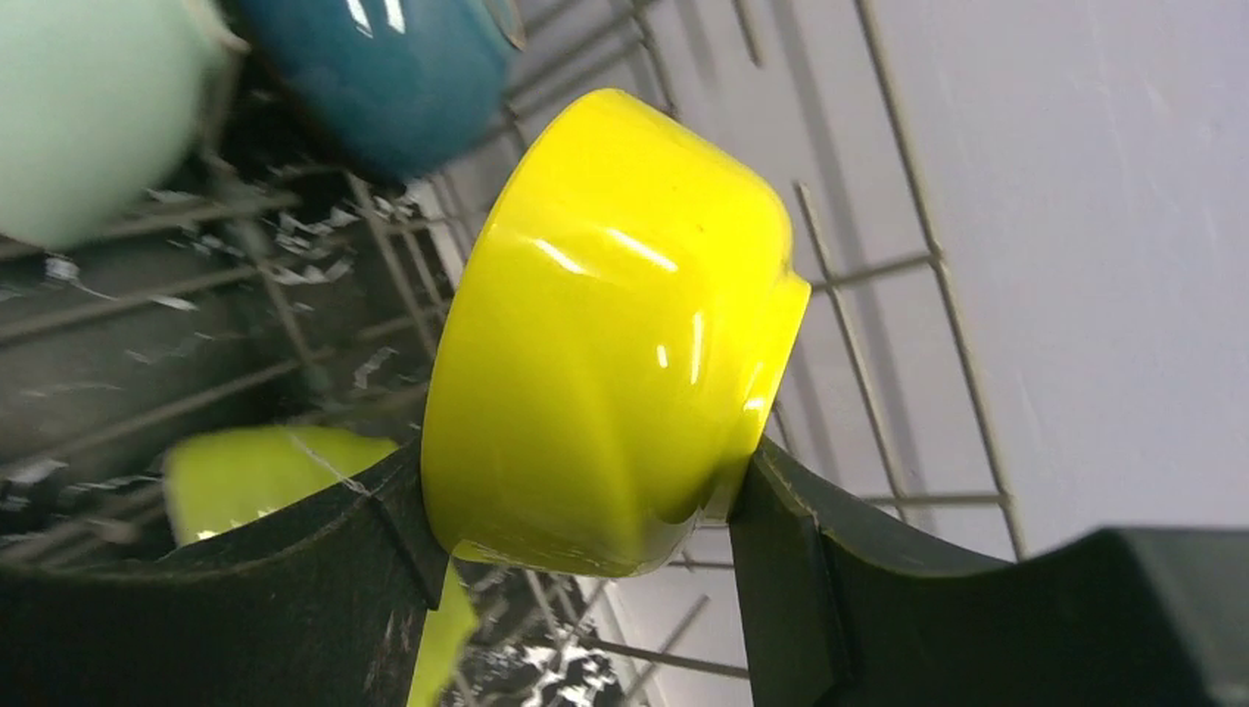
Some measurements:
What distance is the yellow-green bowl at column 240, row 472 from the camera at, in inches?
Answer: Looks like 6.0 in.
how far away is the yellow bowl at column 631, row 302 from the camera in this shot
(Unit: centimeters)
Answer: Close to 10.2 cm.
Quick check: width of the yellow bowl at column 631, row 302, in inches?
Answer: Around 2.3 in, I'd say.
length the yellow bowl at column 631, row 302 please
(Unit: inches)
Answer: It's 3.5 in long.
